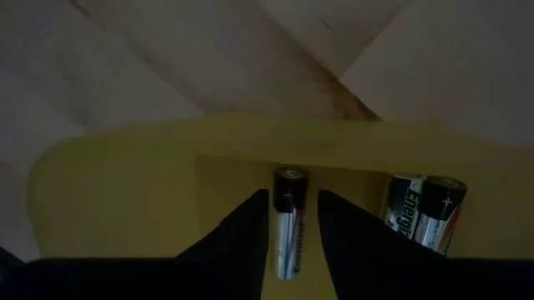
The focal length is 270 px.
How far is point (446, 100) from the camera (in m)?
0.10
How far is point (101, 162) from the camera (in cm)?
12.9
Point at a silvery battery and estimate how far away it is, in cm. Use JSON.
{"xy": [288, 221], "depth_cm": 10.4}
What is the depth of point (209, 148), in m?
0.12
